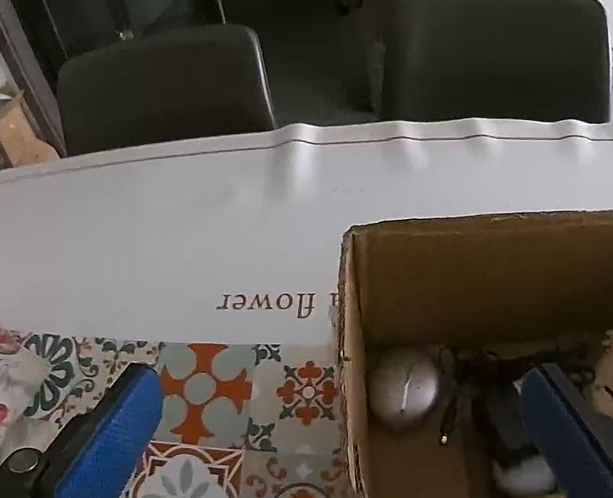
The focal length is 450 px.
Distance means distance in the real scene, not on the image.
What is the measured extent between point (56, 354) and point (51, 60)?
1551mm

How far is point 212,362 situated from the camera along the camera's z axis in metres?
0.371

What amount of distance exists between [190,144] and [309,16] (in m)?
2.336

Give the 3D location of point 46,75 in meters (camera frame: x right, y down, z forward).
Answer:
(-1.070, -0.691, 1.499)

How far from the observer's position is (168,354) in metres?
0.382

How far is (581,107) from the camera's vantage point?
60.8 centimetres

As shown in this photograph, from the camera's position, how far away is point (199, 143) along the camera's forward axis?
57.3 cm

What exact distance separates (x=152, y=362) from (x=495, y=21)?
654 mm

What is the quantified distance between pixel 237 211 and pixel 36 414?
0.993 ft

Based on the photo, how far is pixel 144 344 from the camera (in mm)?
392

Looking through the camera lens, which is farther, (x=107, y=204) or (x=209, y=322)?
(x=107, y=204)

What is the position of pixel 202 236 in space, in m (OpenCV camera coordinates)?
(-0.111, -0.012, 0.467)

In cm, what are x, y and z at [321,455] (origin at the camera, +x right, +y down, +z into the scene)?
(0.9, 15.3, 30.7)

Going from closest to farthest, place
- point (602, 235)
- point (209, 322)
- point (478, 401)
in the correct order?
point (602, 235)
point (478, 401)
point (209, 322)

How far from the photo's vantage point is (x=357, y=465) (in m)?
0.167

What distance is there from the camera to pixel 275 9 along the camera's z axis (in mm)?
2677

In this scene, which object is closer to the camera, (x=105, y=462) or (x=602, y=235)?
(x=105, y=462)

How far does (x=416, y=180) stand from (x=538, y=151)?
161 mm

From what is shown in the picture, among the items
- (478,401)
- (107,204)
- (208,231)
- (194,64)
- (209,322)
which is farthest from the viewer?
(194,64)

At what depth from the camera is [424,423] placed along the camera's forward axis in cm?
29.5

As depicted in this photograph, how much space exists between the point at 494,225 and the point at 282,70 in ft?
6.797

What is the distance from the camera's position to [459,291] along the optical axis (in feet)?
0.885

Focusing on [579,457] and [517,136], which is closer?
[579,457]
